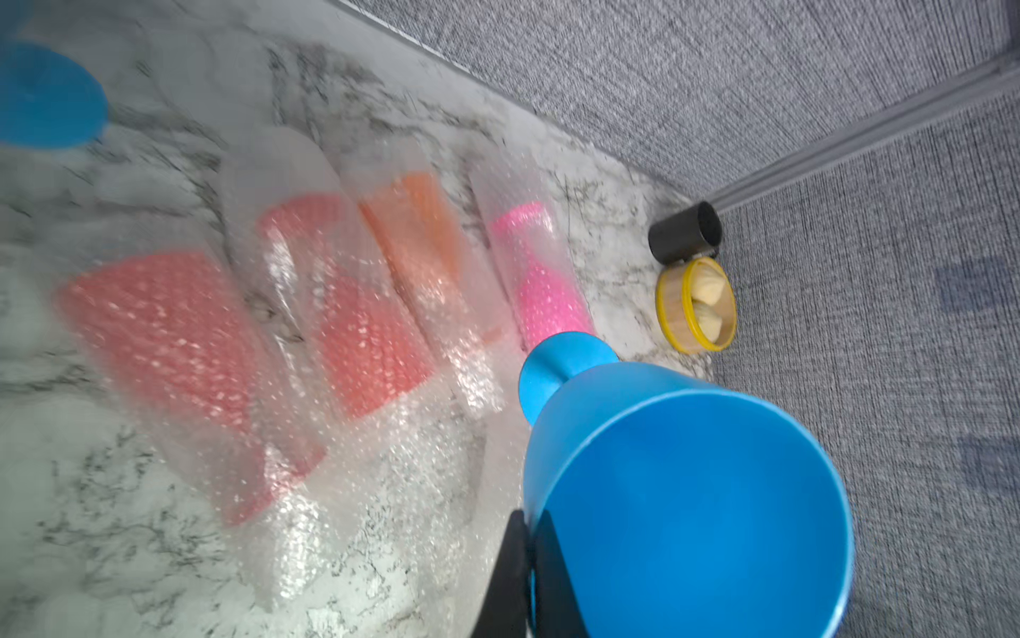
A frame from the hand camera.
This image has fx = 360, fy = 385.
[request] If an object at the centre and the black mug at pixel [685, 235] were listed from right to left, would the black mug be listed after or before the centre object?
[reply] Before.
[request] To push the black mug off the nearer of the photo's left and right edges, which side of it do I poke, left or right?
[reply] Left.
